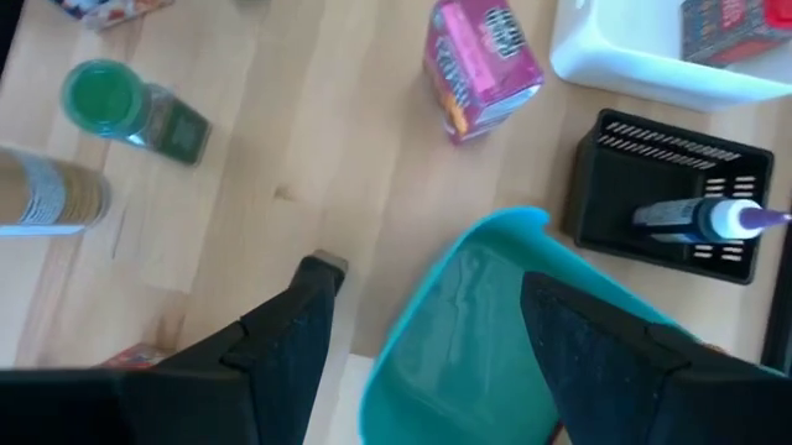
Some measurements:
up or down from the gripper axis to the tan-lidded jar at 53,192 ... down
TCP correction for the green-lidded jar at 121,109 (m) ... left: 0.17 / up: 0.04
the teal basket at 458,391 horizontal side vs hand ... right
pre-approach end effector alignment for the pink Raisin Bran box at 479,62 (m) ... right: 0.04 / up: 0.06
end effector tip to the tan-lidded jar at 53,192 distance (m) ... 0.29
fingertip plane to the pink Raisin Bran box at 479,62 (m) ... 0.16
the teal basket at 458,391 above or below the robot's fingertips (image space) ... below
